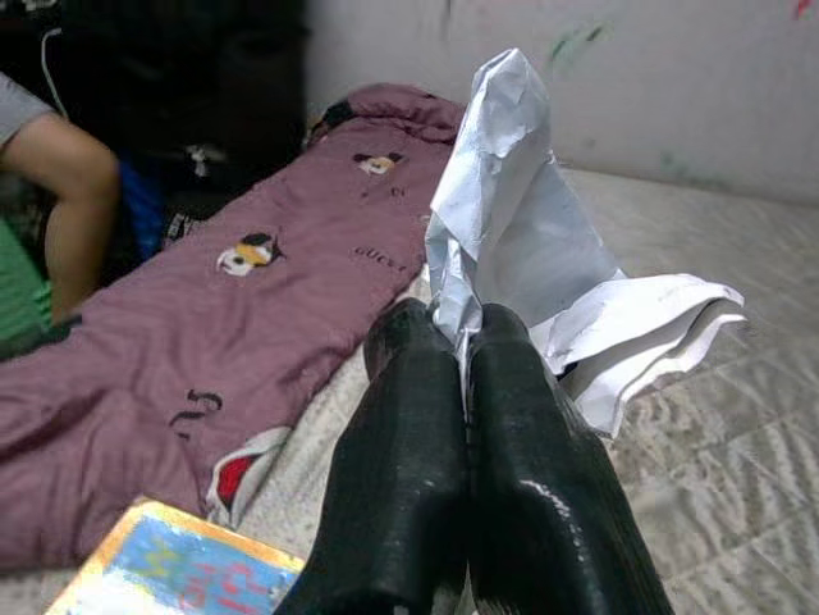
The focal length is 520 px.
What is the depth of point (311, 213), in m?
0.976
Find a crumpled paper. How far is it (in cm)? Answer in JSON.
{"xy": [525, 255], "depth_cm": 13.1}
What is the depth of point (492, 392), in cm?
6.7
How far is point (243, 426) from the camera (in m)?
0.559
